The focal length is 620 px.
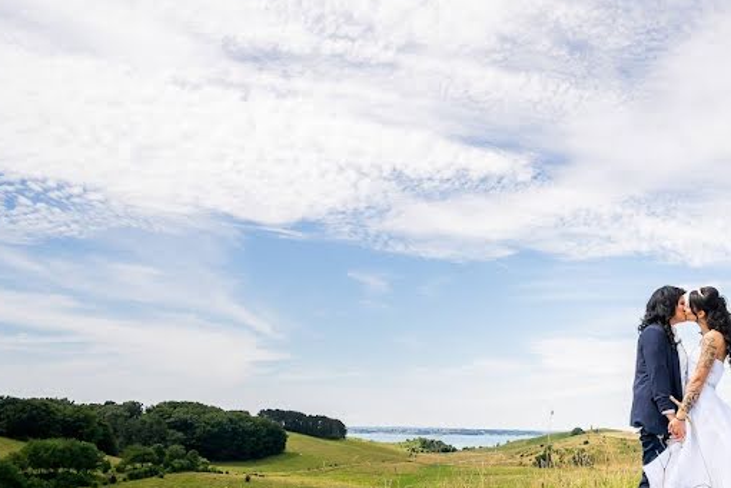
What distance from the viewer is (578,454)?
1307 centimetres

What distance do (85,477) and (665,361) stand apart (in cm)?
6866

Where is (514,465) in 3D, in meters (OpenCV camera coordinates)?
(2.86, 4.24, 11.30)

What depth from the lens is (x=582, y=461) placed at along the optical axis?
1279cm

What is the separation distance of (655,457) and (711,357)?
4.72 feet

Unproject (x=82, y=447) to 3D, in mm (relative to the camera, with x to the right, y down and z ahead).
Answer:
(-28517, 21340, 69181)

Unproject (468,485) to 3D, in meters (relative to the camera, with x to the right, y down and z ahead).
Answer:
(1.73, 3.99, 9.87)

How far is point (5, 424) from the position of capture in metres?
85.8

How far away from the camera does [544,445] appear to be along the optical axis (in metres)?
11.4

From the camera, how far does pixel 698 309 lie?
294 inches

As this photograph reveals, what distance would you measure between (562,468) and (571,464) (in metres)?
0.96

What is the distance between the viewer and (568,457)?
12638 mm

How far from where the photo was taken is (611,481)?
32.6 ft

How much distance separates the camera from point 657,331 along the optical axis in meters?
7.30

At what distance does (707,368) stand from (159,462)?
81920 mm

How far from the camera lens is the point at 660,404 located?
7.06 metres
